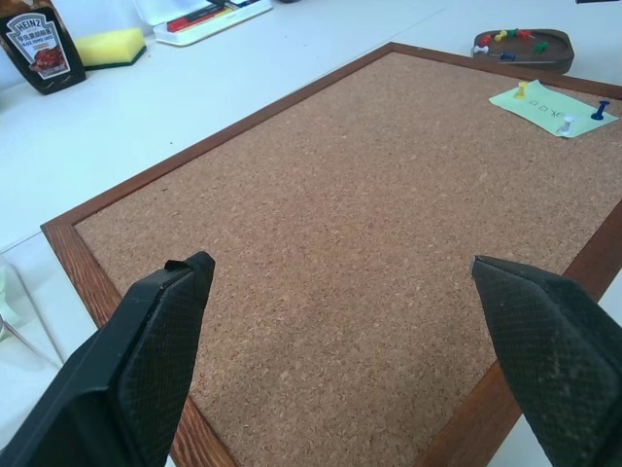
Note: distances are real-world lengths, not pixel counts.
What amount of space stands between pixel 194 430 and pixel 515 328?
0.426 ft

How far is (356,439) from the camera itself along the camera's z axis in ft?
0.48

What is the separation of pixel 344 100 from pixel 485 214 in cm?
18.2

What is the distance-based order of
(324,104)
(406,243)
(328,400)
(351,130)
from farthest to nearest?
1. (324,104)
2. (351,130)
3. (406,243)
4. (328,400)

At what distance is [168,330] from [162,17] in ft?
2.24

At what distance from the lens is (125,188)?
292mm

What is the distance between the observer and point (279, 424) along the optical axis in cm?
15.3

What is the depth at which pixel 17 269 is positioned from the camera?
255mm

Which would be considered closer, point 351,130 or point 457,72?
point 351,130

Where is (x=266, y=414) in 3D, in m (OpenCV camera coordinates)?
(-0.018, 0.073, 0.156)

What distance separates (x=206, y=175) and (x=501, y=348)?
0.25 meters

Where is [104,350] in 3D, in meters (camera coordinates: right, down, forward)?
(-0.034, 0.019, 0.062)

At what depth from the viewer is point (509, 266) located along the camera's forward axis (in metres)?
0.09

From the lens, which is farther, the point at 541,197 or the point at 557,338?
the point at 541,197

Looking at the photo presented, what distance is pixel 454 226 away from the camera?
21.7 cm

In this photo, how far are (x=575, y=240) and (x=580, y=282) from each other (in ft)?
0.10

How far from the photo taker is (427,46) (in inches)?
17.15

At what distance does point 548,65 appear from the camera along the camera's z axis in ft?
1.16

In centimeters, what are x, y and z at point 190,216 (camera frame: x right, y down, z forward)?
(-8.1, -1.3, 25.7)

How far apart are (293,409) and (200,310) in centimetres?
8.3

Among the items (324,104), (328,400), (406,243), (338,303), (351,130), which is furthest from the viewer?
(324,104)

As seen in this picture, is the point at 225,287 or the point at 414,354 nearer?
the point at 414,354

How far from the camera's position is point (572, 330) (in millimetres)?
65
